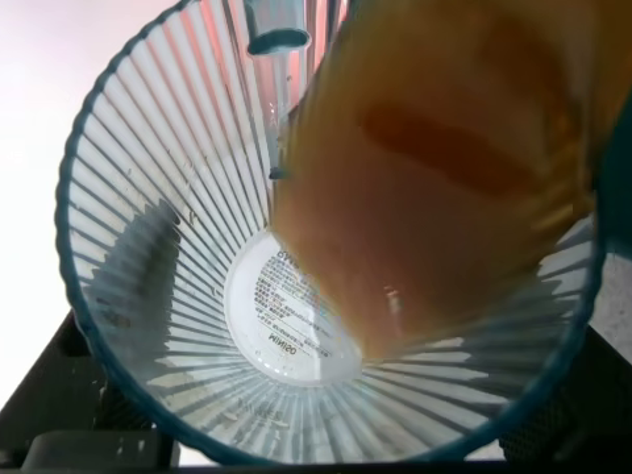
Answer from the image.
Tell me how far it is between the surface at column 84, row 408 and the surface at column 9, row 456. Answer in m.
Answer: 0.012 m
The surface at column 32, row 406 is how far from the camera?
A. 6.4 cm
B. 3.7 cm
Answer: A
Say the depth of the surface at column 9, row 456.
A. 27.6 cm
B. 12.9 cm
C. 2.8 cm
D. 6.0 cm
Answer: D
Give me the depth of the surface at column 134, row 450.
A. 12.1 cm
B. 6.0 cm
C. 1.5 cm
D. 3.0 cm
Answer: B
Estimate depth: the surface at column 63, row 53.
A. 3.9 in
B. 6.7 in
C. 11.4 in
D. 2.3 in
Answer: C
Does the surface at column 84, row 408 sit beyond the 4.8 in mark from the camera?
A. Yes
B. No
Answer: B
